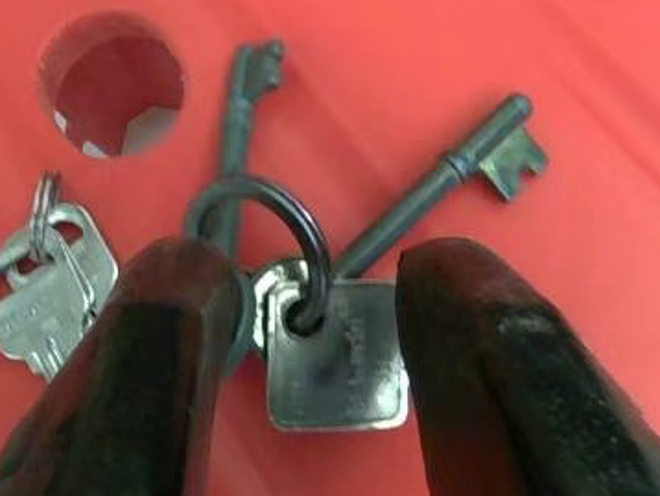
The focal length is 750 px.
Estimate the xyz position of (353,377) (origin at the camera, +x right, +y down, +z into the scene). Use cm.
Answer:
(0.3, 1.9, 11.2)

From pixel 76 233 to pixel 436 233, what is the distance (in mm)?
64

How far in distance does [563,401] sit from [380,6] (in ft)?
0.297

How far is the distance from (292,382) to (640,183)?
0.065m

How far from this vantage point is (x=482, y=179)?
0.128 m

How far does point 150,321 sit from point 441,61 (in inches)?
3.16

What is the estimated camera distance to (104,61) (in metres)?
0.147

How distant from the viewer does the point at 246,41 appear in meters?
0.135

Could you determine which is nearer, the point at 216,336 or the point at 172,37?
the point at 216,336

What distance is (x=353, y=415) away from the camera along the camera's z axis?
111 mm

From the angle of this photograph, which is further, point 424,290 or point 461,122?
point 461,122

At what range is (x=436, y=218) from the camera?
12.6 cm

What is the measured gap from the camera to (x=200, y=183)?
131 millimetres

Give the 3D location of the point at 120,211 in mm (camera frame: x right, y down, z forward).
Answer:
(-37, -7, 130)

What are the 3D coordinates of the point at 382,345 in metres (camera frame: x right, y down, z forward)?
(0.008, 0.015, 0.114)

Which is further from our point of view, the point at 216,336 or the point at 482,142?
the point at 482,142

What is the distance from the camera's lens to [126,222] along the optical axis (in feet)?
0.426

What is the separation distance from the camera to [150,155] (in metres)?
0.131

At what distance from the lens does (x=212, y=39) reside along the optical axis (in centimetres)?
13.6

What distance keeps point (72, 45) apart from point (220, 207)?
5.3 centimetres

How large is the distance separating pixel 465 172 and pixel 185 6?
0.061 metres
